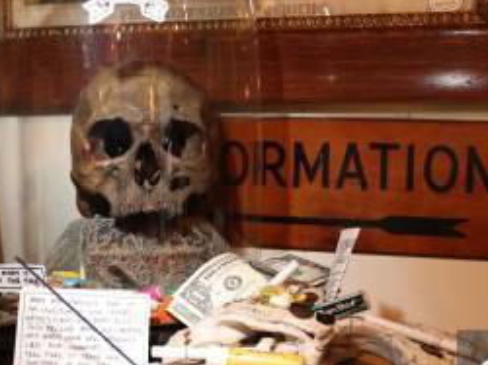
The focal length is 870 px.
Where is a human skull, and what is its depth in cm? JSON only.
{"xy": [139, 143], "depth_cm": 86.0}
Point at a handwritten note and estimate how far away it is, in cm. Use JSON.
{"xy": [77, 338], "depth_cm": 76.2}
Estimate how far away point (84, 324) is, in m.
0.765
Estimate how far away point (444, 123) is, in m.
0.962
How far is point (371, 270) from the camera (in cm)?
101.4
